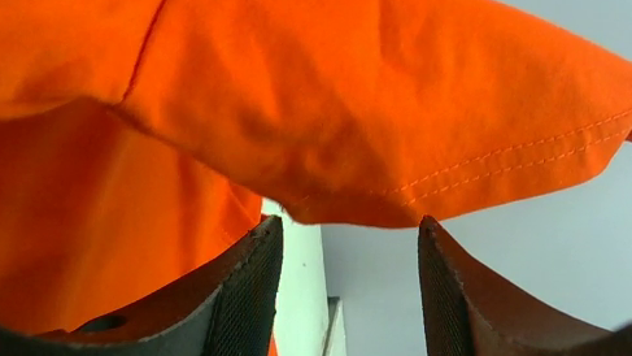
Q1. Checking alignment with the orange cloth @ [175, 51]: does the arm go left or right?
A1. Left.

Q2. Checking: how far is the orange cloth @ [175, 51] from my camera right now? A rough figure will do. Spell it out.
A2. Eleven centimetres.

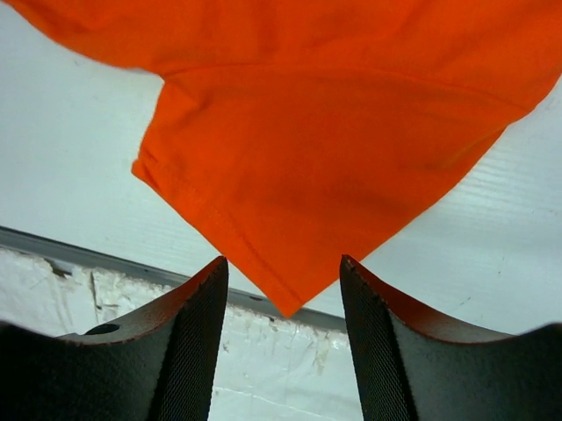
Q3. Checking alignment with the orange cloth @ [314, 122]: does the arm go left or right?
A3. Right.

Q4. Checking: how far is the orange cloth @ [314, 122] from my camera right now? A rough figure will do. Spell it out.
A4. Twenty centimetres.

